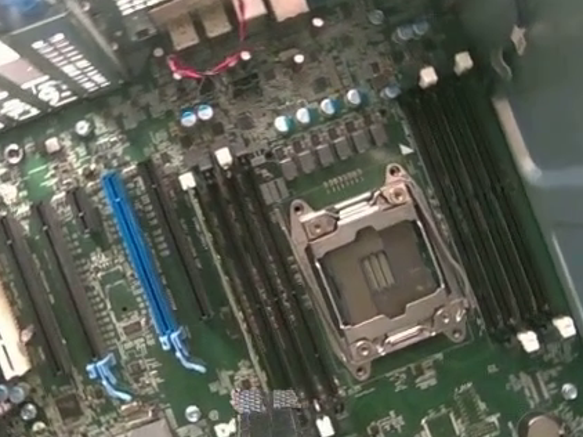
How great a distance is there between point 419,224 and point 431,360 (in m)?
0.08

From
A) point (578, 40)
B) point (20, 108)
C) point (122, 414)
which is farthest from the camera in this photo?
point (122, 414)

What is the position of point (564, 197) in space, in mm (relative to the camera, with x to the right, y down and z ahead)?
(136, -11, 285)

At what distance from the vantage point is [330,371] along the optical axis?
30.3 cm

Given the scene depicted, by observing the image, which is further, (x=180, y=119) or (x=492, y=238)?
(x=492, y=238)

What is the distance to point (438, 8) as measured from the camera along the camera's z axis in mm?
307

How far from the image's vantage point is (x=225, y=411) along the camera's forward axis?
29.8 cm

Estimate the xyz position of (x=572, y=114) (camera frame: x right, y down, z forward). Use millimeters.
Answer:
(127, -47, 257)

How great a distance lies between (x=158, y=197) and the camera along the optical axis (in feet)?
0.93

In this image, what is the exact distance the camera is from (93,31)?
218mm

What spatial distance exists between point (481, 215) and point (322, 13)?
14.2cm

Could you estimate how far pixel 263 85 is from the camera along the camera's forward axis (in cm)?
29.8

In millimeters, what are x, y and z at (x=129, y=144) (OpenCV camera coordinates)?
(-89, -41, 291)

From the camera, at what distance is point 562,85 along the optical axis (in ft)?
0.83

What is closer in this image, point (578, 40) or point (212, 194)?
point (578, 40)

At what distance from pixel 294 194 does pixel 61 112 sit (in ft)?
0.45

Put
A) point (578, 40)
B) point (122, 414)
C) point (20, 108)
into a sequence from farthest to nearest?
point (122, 414), point (20, 108), point (578, 40)

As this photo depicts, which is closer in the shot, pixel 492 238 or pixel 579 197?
pixel 579 197

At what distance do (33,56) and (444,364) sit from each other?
25.7 centimetres

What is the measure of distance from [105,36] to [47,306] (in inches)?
5.67

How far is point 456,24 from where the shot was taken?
1.013ft

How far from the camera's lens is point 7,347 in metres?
0.27

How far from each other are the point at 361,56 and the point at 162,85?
111 millimetres
